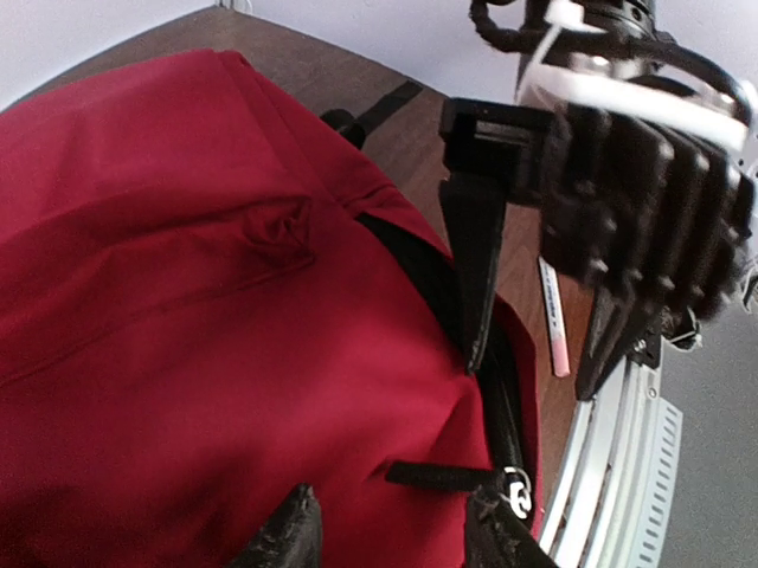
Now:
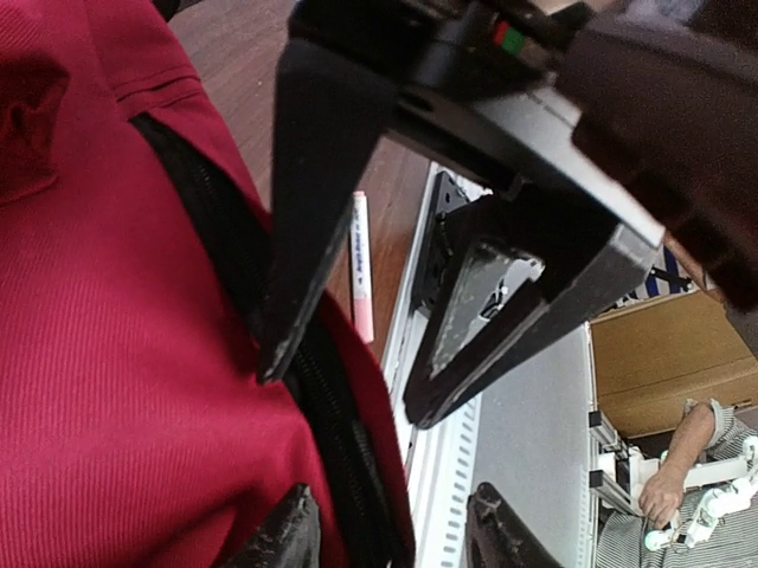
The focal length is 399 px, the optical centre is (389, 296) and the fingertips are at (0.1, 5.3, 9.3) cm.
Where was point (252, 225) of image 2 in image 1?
[445, 270]
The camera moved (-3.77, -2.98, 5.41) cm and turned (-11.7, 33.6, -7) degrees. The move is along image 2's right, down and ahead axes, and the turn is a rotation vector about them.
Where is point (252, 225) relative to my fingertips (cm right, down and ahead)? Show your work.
Match in image 1: (445, 270)
Lens distortion: too large to triangulate
Depth ~ 11.6 cm
Right of the camera ~ -4.2 cm
Down from the camera ~ -2.2 cm
Offset = (right, down, depth) - fingertips = (-4.2, -2.2, 11.6) - (0.1, 5.3, 9.3) = (-4.3, -7.5, 2.3) cm
If I closed now, would that point be between the fingertips? no
